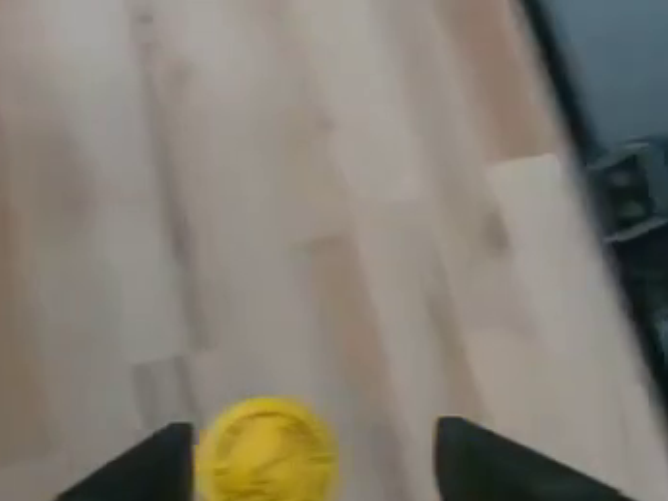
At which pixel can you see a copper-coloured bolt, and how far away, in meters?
Not visible.
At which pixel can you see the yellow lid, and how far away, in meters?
[266, 467], 0.210 metres
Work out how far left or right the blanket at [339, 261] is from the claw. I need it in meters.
No blanket in view.
